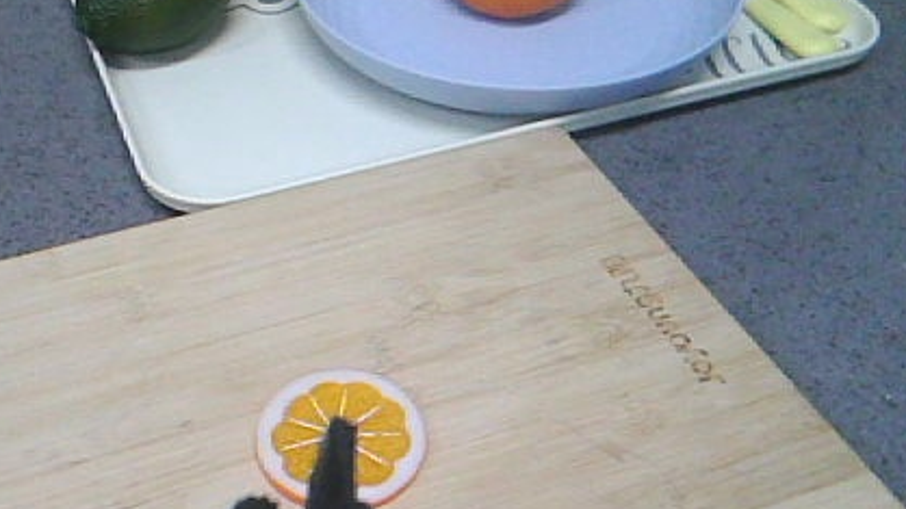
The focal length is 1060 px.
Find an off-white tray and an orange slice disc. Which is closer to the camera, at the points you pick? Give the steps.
Off-white tray: at (252, 113), depth ≈ 50.7 cm
Orange slice disc: at (391, 438), depth ≈ 35.2 cm
Depths: 35.2 < 50.7
Closer to the camera: orange slice disc
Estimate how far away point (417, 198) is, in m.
0.442
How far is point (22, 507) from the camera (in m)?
0.339
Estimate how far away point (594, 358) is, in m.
0.380
